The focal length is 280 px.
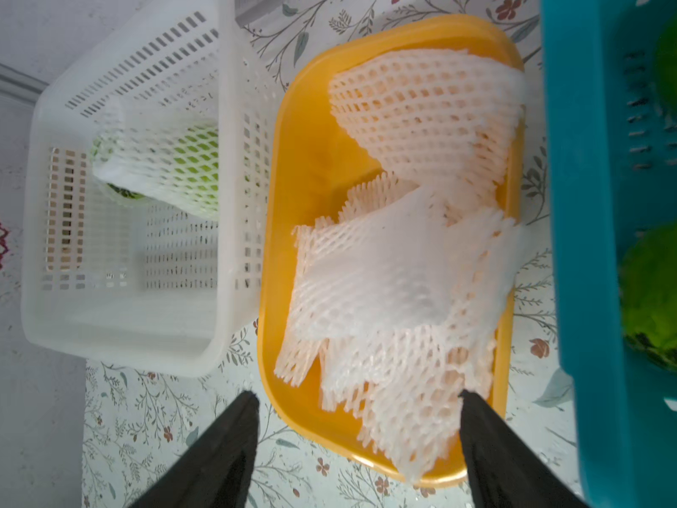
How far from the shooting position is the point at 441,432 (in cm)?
15.0

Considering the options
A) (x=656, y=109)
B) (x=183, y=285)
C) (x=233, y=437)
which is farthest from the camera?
(x=183, y=285)

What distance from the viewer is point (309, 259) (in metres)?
0.214

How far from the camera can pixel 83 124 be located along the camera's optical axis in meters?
0.384

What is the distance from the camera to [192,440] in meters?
0.359

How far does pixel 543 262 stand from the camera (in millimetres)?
178

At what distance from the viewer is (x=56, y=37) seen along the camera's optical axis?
1.383 feet

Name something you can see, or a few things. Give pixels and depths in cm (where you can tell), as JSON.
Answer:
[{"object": "yellow tray", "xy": [307, 185], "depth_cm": 23.8}, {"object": "foam nets", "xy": [396, 273]}]

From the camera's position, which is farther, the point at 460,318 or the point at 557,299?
the point at 460,318

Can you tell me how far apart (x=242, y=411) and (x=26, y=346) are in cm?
64.5

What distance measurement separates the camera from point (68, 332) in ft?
1.028

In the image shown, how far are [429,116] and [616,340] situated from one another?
0.407ft

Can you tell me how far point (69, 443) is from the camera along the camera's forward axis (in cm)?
54.4

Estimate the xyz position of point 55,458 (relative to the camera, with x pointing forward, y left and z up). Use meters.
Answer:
(0.528, 0.481, -0.325)

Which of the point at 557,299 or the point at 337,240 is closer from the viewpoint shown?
the point at 557,299

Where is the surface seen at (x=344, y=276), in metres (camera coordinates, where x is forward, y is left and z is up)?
(0.158, -0.004, -0.011)

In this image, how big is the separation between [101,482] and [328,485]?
1.396ft

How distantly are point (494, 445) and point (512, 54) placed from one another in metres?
0.160
